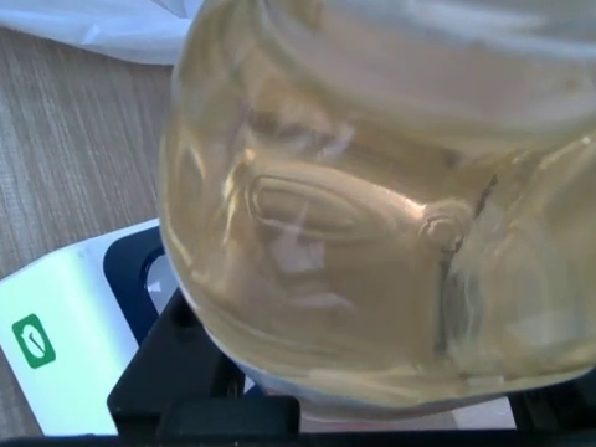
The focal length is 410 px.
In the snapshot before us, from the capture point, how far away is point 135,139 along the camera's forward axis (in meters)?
0.245

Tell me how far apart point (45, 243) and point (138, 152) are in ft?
0.269

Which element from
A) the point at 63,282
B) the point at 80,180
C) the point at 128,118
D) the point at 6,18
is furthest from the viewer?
the point at 128,118

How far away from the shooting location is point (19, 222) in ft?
0.578

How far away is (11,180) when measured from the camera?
7.12 inches

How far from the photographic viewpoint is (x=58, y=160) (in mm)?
202

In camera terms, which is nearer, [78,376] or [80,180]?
[78,376]

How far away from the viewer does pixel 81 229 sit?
0.196 m

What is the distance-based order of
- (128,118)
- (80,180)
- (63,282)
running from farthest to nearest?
1. (128,118)
2. (80,180)
3. (63,282)

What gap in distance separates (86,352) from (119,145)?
5.41 inches

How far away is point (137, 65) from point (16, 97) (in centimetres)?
8.8

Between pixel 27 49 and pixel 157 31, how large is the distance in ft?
0.210

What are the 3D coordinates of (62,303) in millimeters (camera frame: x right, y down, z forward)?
(-75, 26, 134)

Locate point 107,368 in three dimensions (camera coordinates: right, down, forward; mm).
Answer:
(-60, 45, 130)

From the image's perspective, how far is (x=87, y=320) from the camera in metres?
0.131

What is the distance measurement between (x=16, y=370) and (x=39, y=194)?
0.079m

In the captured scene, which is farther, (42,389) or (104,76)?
(104,76)

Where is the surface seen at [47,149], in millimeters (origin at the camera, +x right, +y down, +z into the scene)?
(-119, -35, 199)

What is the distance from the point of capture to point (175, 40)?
24.2 centimetres

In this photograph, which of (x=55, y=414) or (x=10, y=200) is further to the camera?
(x=10, y=200)

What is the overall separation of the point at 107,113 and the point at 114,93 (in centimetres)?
1.7

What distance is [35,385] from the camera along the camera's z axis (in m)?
0.142

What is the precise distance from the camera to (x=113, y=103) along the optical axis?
242 mm
